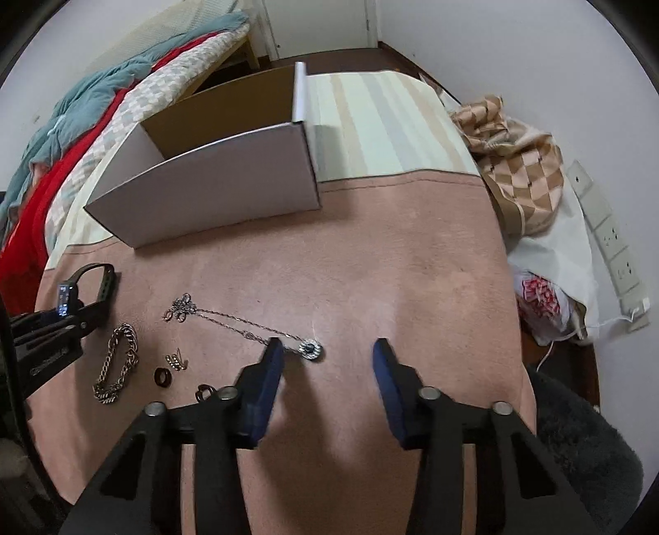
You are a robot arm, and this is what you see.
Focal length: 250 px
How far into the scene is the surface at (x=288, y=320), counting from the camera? 14.1 cm
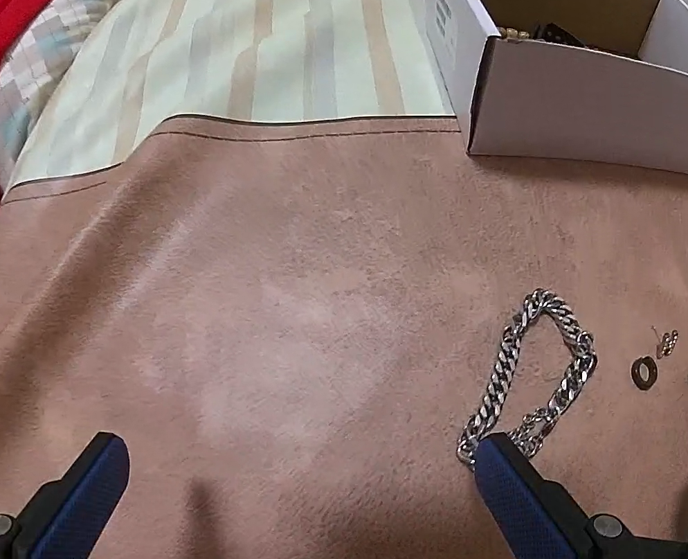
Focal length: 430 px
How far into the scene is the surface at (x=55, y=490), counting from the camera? 6.9 cm
